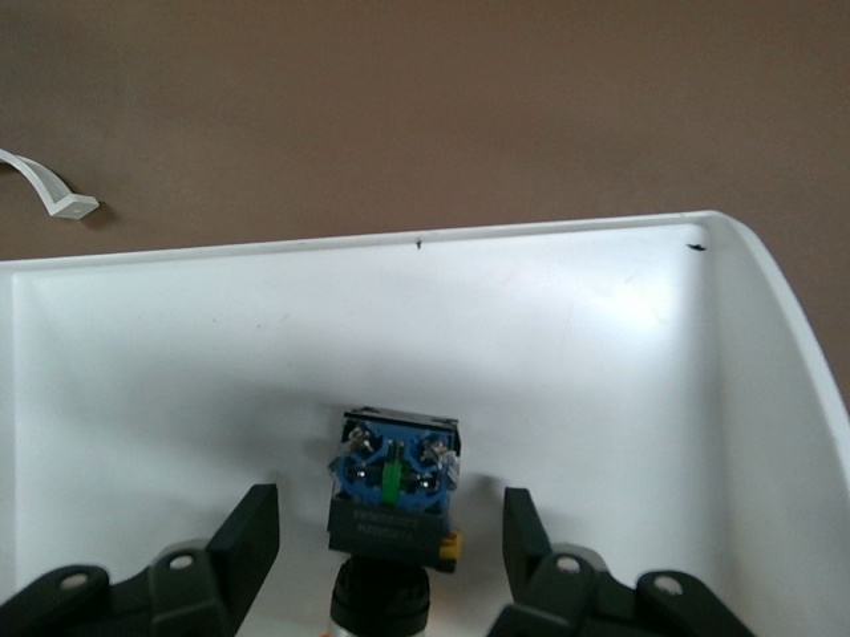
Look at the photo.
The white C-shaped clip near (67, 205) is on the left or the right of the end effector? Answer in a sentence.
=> To center on the white C-shaped clip near (67, 205), the arm must translate left.
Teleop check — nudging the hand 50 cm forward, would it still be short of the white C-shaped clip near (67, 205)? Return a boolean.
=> false
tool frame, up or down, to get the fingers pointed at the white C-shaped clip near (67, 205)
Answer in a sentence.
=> In the gripper's own frame, the vertical direction toward the white C-shaped clip near (67, 205) is up.
